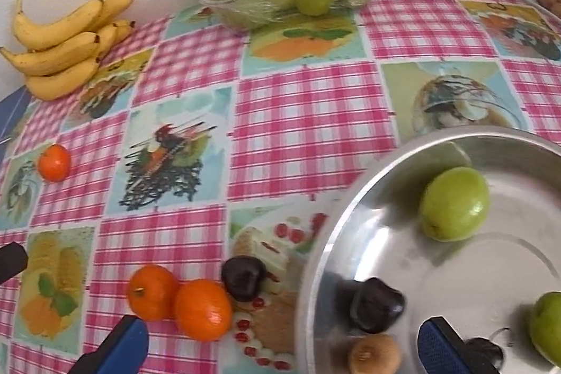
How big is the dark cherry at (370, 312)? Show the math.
Physical span ~ 2.7 cm
Endpoints: (360, 329), (388, 286)
Span in pixels = sqrt((388 - 360)**2 + (329 - 286)**2) = 51 px
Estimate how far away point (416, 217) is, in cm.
18.9
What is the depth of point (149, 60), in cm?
34.1
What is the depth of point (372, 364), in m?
0.148
